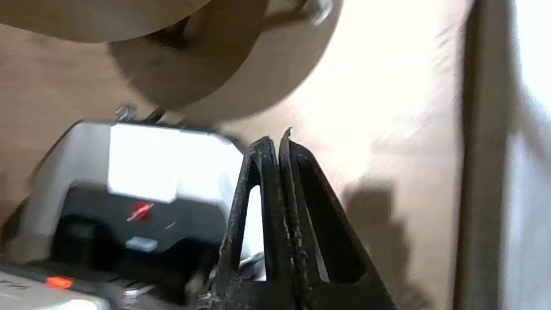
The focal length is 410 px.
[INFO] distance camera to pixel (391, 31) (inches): 34
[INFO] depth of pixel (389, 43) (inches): 34
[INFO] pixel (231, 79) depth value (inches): 38
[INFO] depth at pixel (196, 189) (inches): 25
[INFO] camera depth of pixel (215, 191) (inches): 25
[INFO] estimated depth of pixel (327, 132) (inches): 36
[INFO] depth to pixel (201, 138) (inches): 25
